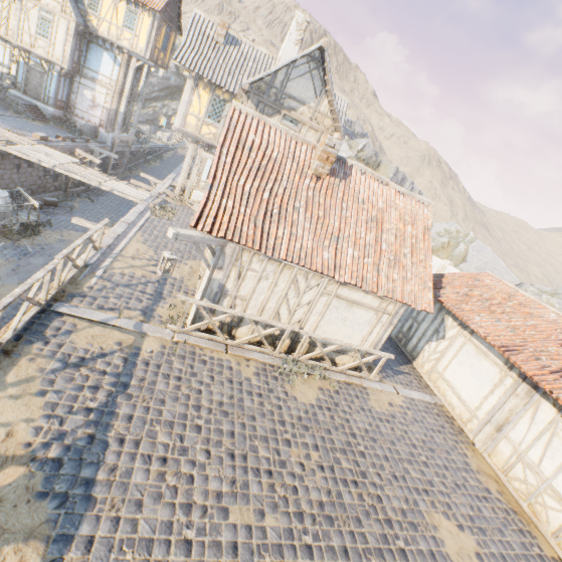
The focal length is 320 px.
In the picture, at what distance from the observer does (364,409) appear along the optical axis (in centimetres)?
931

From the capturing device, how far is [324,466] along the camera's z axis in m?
6.97

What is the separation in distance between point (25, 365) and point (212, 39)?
18918mm

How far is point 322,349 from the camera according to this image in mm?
9801

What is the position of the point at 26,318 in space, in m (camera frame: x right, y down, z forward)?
(-5.31, 0.77, 6.97)

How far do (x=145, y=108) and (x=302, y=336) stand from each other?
58900 millimetres

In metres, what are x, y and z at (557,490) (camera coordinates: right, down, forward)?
(6.84, 5.15, 7.81)

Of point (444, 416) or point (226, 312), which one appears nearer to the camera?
point (226, 312)

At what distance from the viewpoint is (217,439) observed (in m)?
6.51

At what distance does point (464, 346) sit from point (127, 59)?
28383 millimetres

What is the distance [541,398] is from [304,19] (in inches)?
825

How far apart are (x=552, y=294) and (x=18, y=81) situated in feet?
133

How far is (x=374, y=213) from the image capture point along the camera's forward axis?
1038 cm

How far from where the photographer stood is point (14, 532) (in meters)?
4.21

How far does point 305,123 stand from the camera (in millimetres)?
14867

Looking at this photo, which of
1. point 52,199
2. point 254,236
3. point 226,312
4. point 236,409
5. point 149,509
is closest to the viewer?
point 149,509

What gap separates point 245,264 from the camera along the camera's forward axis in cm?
856

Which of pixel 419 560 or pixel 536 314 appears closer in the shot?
pixel 419 560

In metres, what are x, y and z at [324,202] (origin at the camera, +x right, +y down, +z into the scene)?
(1.32, -2.38, 9.60)

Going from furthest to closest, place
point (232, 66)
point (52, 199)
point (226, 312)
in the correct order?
1. point (52, 199)
2. point (232, 66)
3. point (226, 312)

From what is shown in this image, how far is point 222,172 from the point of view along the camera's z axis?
28.1 ft

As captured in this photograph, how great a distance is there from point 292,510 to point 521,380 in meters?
7.79

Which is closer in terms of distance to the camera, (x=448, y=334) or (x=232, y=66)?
(x=448, y=334)
